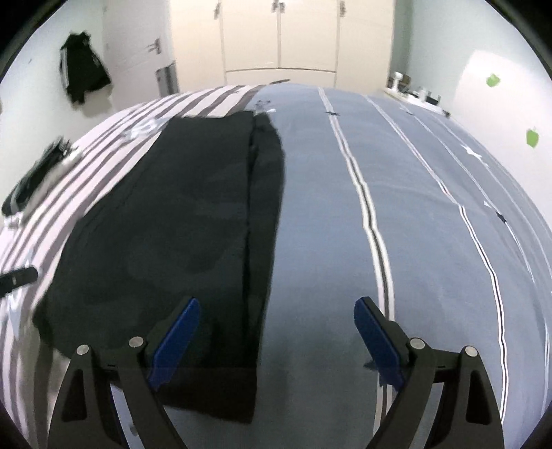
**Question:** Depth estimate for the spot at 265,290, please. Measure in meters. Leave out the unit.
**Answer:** 0.168

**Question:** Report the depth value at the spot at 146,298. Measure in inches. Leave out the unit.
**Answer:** 5.7

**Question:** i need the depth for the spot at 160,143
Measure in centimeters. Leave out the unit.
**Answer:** 30.5

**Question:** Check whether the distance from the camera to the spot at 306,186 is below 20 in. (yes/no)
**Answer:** yes

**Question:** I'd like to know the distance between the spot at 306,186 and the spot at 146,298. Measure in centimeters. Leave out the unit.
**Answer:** 21.6

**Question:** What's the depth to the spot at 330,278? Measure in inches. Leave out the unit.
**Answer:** 7.0

